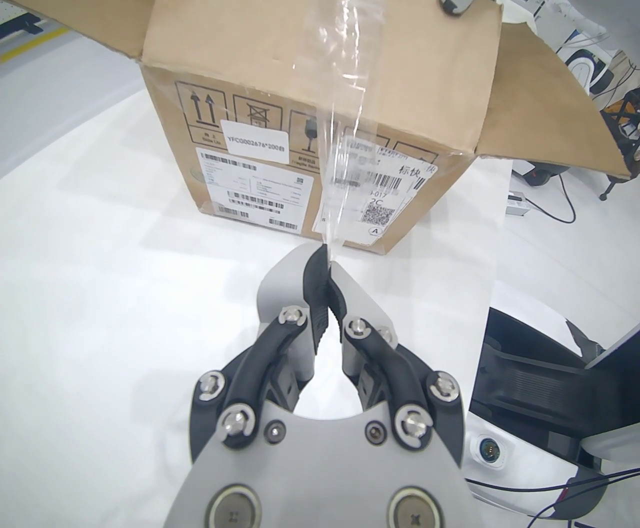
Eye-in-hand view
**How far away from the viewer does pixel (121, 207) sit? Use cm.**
25.8 cm

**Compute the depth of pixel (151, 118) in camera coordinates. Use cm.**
31.5 cm

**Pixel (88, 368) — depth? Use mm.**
195 mm

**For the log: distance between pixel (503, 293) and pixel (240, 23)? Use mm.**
885 mm

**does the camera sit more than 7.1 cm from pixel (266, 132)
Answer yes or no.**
Yes

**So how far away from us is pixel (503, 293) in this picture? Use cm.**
73.3 cm

